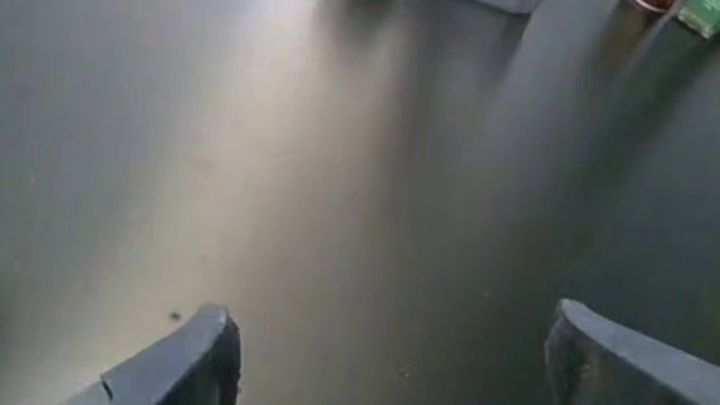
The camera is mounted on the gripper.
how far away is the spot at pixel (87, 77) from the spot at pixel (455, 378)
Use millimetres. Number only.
267
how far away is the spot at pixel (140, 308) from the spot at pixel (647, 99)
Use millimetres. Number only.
440
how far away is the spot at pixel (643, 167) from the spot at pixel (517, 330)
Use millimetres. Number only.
201
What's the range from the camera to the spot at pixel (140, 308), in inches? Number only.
10.4
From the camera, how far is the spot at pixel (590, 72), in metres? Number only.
0.510
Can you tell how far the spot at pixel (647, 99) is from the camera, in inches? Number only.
20.1
